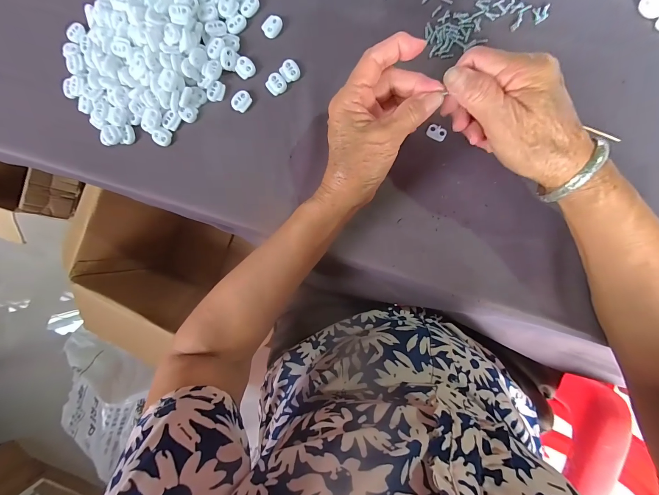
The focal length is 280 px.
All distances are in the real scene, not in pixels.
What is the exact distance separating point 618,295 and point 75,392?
116.5cm

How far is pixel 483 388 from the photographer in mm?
288

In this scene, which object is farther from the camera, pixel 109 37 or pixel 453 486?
pixel 109 37

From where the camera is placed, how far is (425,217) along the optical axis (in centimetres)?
28.9

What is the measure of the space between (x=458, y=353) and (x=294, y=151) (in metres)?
0.284

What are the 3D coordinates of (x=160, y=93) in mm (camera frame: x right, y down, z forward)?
(-181, -165, 305)

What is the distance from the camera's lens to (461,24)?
28.0 centimetres

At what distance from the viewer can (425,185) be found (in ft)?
0.952

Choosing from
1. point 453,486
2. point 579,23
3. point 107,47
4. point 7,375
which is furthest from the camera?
point 7,375

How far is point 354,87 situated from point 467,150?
0.136 metres

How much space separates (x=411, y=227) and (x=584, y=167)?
0.449 feet

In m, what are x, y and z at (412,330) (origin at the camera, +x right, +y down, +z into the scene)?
(0.095, 0.095, 0.324)

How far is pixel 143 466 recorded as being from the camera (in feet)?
0.597

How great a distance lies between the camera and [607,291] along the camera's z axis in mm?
235

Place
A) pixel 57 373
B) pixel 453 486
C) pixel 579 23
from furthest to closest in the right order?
pixel 57 373 → pixel 579 23 → pixel 453 486

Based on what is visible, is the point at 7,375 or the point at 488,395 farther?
the point at 7,375

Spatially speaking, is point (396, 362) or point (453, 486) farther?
point (396, 362)

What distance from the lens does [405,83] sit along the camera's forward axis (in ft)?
0.763

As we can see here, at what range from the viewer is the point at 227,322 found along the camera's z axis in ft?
0.880

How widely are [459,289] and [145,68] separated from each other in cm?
40.0

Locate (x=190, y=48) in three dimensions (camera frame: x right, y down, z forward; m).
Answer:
(-0.145, -0.207, 0.297)

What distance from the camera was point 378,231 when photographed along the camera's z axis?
0.295 meters

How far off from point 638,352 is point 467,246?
0.498 feet
